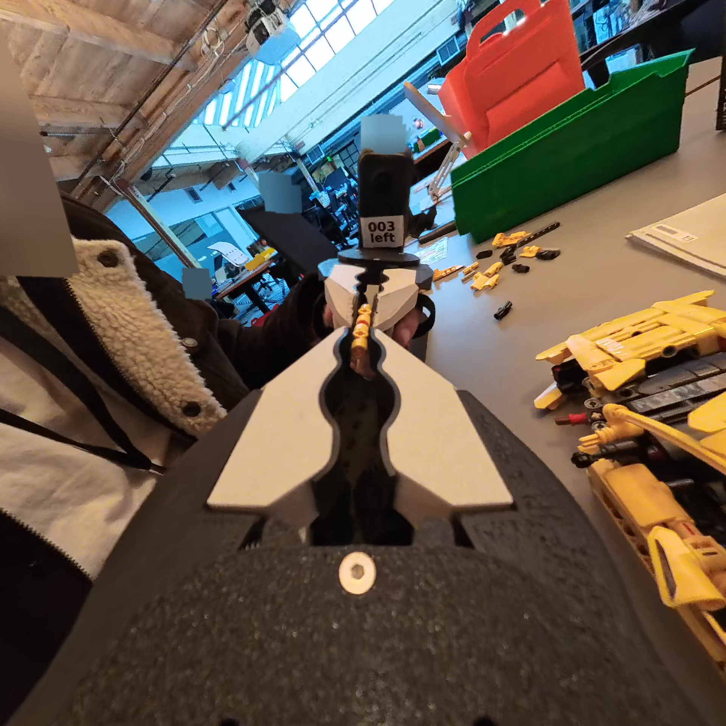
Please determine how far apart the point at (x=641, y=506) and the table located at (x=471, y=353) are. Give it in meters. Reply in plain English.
Estimated: 0.199 m.

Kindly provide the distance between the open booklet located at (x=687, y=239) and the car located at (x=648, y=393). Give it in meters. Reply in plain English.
Looks like 0.218 m.

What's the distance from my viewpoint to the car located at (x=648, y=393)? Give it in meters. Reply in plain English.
About 0.141 m from the camera.

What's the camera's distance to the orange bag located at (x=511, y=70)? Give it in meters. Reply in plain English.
About 0.779 m.

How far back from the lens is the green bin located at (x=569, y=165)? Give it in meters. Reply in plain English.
That's 0.426 m.

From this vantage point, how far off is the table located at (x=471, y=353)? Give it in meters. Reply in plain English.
It's 0.304 m away.

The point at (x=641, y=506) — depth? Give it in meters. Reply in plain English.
Around 0.115 m.

